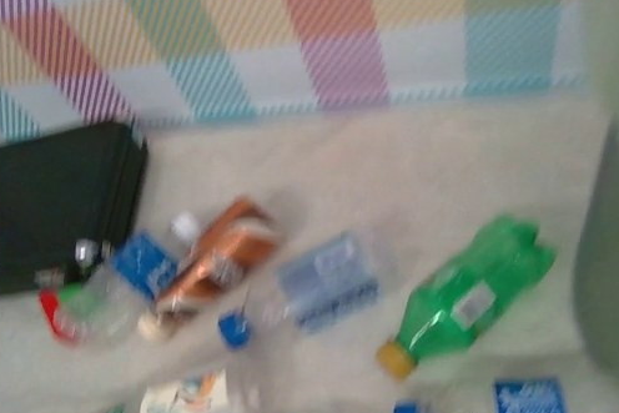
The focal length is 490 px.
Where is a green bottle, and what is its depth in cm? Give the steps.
Position in the image: (468, 292)
Opposite edges: (387, 368), (537, 229)
Size in the image = sqrt((537 - 387)^2 + (368 - 229)^2) = 205 px
Actual size: about 15.7 cm
Distance from the camera = focal length * actual size / size in the image = 490 * 15.7 / 205 = 37.5 cm
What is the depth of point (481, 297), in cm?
36.1
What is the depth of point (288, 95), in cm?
60.4
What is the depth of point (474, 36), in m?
0.497
